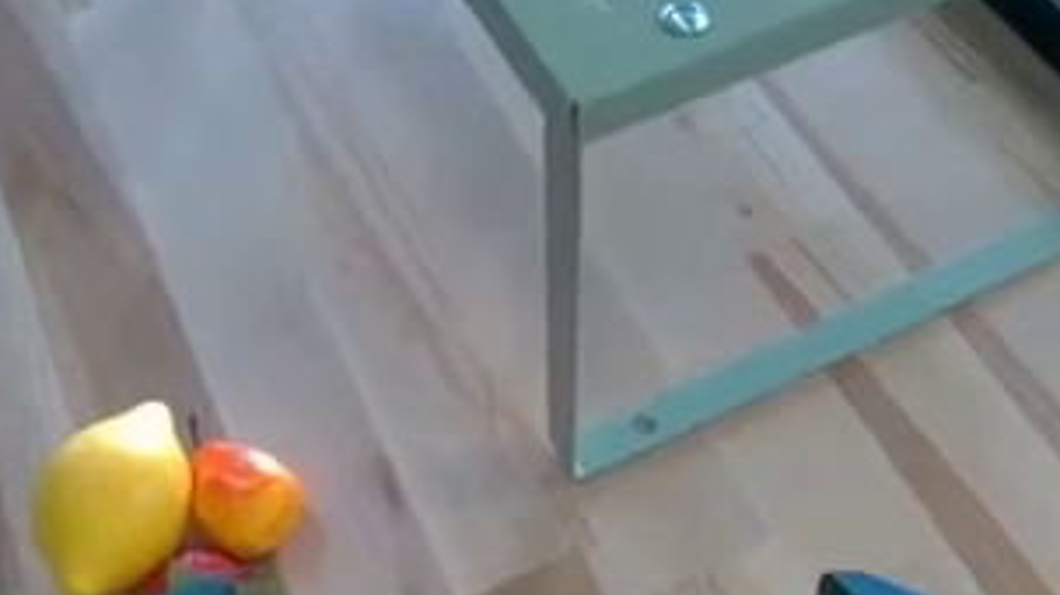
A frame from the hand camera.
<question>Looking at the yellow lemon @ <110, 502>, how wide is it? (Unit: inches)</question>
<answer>1.8 inches</answer>
